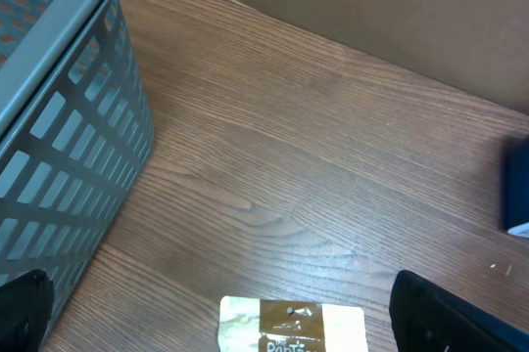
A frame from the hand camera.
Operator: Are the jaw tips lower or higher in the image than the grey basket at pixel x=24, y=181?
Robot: lower
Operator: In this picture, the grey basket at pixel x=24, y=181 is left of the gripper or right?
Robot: left
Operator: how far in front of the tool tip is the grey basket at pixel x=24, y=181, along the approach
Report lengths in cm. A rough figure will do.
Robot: approximately 8 centimeters
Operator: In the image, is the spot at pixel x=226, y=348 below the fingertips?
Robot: yes
